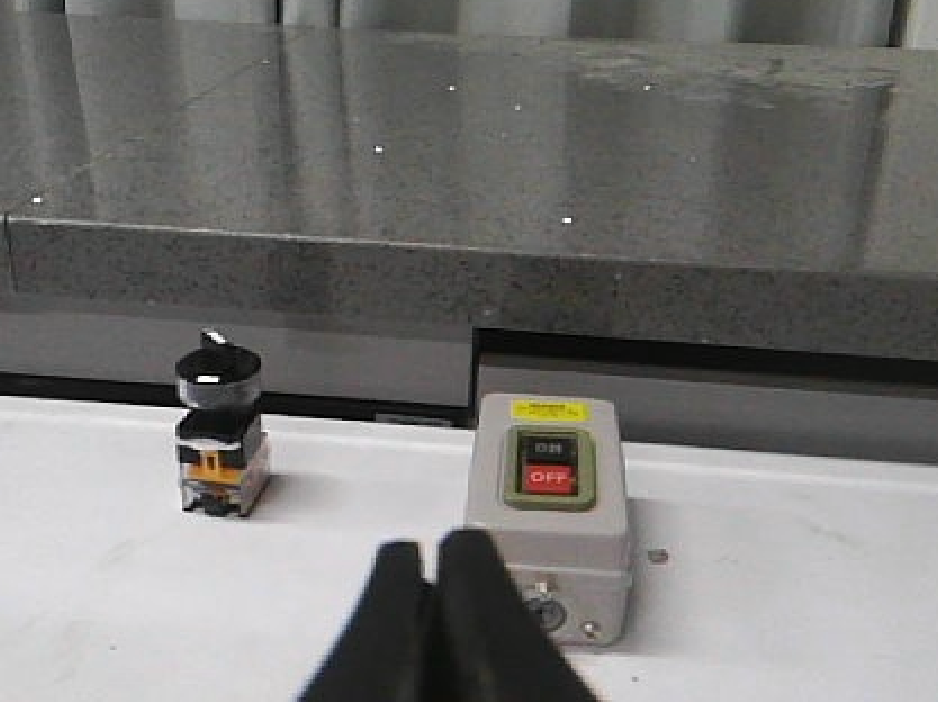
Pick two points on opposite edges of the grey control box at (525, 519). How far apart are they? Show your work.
Real size ≈ 5.5 cm
Edges: (466, 519), (626, 519)
Apparent size = 626 - 466 = 160 px
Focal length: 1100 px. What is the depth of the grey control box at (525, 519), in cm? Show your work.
Distance = focal length · real size / apparent size = 1100 · 5.5 / 160 = 37.8 cm
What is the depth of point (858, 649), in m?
0.40
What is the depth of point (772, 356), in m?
0.51
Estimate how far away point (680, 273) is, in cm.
48.1
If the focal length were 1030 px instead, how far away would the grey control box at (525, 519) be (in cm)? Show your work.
Distance = focal length · real size / apparent size = 1030 · 5.5 / 160 = 35.4 cm
